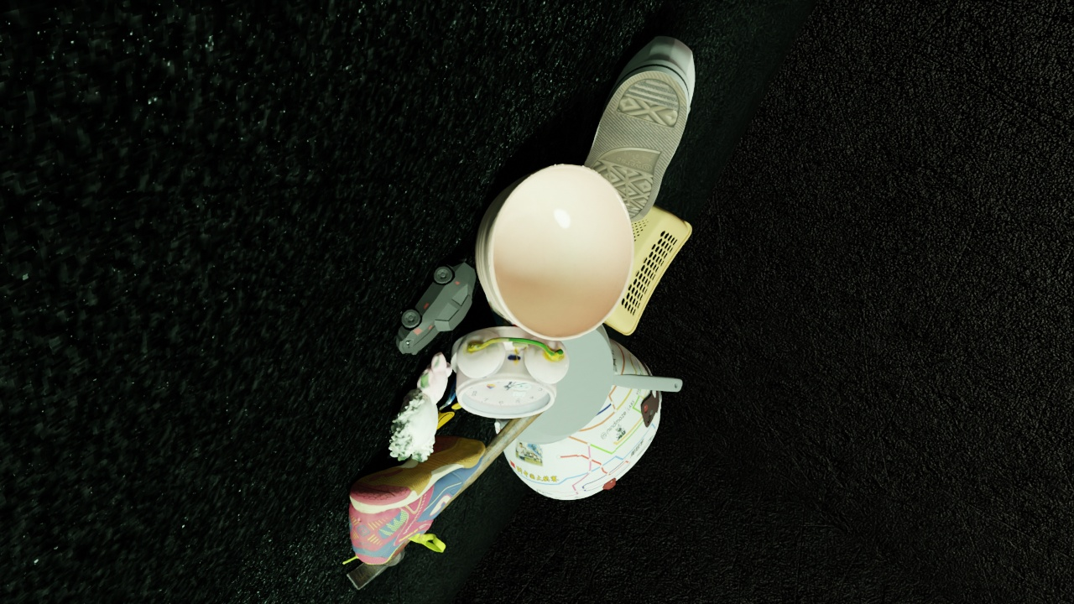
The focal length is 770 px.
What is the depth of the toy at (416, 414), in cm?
75.2
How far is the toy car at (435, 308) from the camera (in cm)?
63.4
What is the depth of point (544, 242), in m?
0.638
